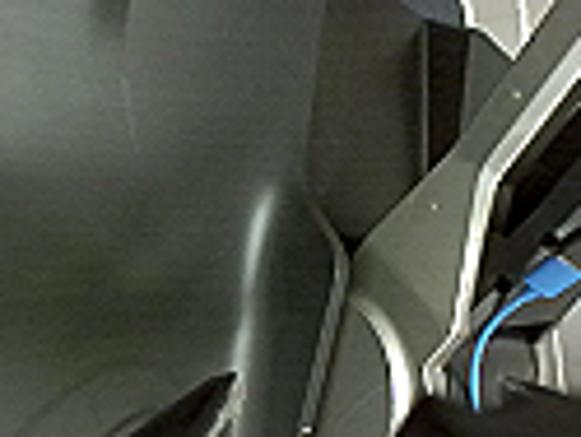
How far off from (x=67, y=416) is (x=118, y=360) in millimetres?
31

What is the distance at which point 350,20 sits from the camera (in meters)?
0.368

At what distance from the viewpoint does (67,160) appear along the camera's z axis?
0.185 m

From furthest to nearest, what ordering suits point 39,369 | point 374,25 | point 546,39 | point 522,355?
point 374,25 > point 522,355 > point 546,39 > point 39,369

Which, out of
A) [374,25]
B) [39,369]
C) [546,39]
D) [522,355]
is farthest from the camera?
[374,25]

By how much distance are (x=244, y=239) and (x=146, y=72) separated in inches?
4.03

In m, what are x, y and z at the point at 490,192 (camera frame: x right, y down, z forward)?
(0.105, -0.013, 0.221)

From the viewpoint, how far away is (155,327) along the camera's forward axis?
0.212 m

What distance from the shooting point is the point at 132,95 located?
0.665ft

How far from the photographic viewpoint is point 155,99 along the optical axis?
21.0 cm

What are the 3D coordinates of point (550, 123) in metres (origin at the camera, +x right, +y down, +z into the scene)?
(0.132, -0.048, 0.212)

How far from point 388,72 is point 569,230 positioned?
0.250 m

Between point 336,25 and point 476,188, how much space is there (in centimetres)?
20.6

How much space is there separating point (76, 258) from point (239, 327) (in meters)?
0.097

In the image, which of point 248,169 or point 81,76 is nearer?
point 81,76

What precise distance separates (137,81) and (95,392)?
151mm

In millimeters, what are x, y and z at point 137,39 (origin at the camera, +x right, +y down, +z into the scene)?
(-74, -87, 203)

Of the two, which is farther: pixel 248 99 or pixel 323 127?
pixel 323 127

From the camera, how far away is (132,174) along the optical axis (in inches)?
8.01

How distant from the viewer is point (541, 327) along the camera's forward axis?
0.293m

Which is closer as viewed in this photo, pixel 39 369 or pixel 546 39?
pixel 39 369

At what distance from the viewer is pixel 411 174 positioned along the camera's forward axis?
407mm

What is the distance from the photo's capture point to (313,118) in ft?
1.063
